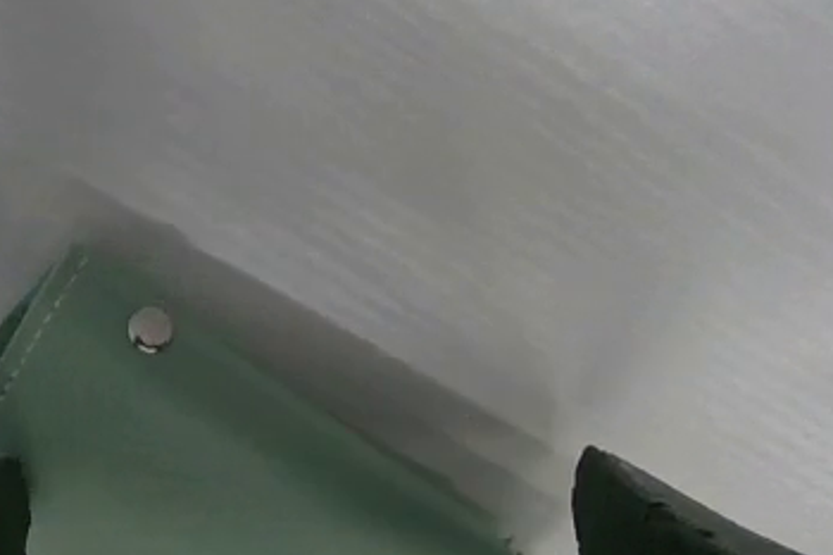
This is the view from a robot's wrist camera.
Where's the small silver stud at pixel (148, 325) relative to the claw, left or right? left
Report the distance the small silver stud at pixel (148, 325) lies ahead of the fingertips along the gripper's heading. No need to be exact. 1 cm
